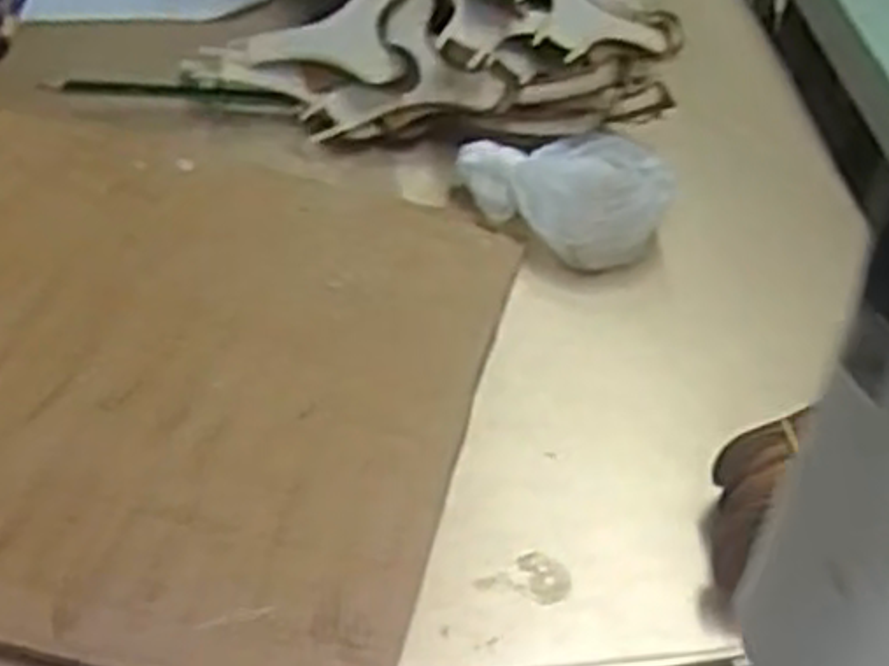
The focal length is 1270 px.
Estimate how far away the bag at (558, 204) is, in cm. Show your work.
Edges: (458, 187), (668, 172)
True size: about 10.7 cm
Size in the image = sqrt((668 - 458)^2 + (187 - 172)^2) = 211 px
Depth = focal length * true size / size in the image = 1270 * 10.7 / 211 = 64.4 cm
